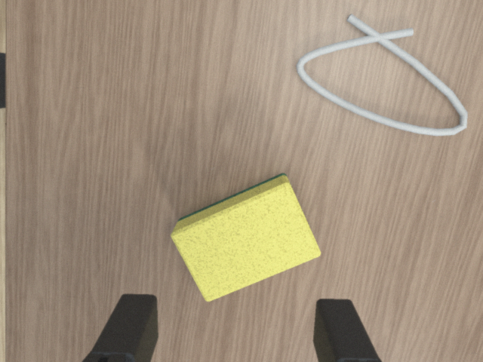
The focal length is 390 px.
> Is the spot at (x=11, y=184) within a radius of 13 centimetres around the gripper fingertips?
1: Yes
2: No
2
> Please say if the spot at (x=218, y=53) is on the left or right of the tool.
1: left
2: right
1
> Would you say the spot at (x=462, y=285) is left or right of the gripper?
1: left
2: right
2
